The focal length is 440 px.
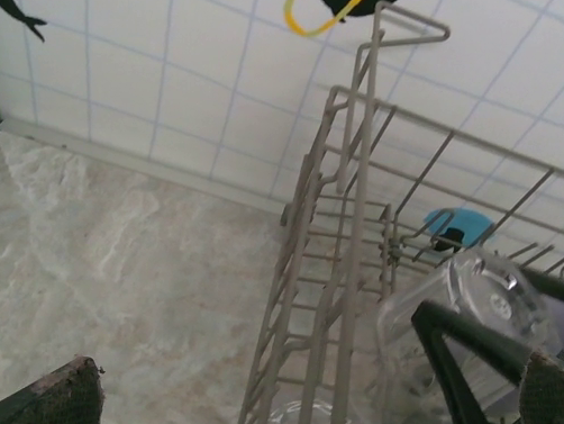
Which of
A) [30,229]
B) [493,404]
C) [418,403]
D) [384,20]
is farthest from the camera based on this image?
[30,229]

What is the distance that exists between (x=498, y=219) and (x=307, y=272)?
24.6 centimetres

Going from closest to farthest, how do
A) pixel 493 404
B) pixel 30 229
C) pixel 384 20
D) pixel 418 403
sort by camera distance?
pixel 493 404 < pixel 418 403 < pixel 384 20 < pixel 30 229

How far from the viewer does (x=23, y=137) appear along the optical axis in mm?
483

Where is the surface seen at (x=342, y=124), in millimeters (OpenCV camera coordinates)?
(63, -91, 461)

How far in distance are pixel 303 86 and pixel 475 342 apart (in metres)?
0.323

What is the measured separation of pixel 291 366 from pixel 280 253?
0.123 metres

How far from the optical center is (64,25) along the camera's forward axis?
43.2cm

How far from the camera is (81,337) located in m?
0.360

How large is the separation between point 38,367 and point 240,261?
0.635ft

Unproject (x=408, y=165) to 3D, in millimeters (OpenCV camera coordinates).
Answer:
(140, -50, 480)

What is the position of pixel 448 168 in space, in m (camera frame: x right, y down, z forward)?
(0.183, -0.048, 0.474)

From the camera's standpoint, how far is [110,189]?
1.534ft

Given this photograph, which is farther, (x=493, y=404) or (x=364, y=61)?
(x=364, y=61)

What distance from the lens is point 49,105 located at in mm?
503

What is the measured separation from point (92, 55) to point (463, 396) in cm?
44.4

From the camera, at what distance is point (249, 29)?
1.331 ft

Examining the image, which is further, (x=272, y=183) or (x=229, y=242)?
(x=272, y=183)

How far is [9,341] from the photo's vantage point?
0.345 meters

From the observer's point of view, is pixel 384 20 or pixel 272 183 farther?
pixel 272 183

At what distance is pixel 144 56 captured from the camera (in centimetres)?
44.2

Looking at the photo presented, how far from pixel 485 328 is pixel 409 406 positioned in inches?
2.87

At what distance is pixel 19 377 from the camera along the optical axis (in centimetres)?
33.0
